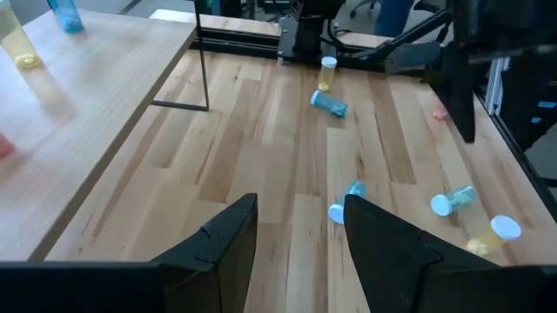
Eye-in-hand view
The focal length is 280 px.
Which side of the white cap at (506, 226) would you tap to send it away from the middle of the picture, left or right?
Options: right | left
left
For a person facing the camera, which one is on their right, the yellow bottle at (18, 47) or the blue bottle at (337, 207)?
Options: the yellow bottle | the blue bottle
the yellow bottle
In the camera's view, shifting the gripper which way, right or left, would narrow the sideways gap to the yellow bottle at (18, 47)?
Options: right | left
left
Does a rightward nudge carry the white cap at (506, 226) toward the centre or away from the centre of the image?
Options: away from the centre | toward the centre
away from the centre
